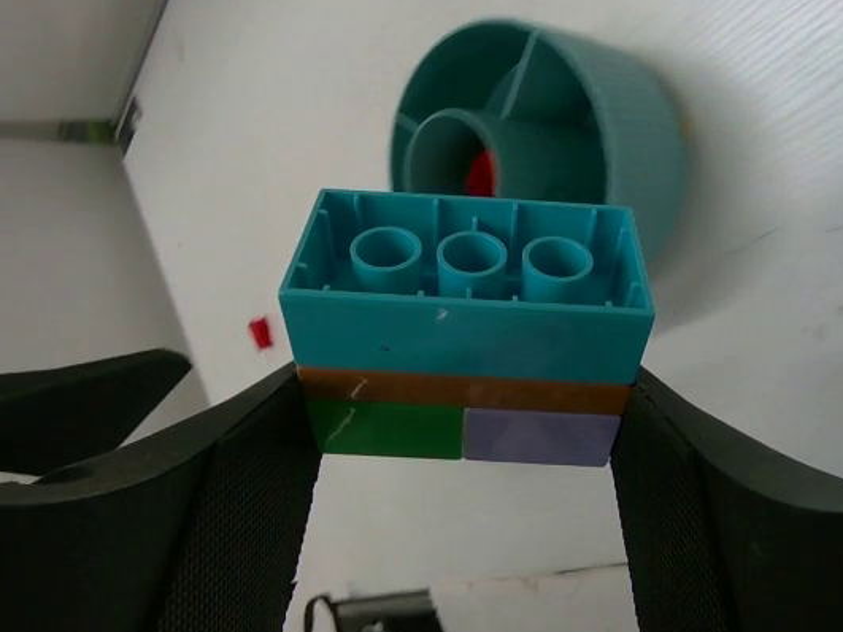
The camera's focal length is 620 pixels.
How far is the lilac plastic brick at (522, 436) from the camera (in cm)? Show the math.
Physical span ≈ 3.1 cm
Edges: (464, 433), (613, 441)
Span in the image = sqrt((613 - 464)^2 + (441 - 433)^2) = 149 px
Depth = focal length * physical span / span in the image = 620 * 3.1 / 149 = 12.9 cm
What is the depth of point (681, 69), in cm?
33.1
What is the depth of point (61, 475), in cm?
7.6
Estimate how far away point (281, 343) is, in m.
0.673
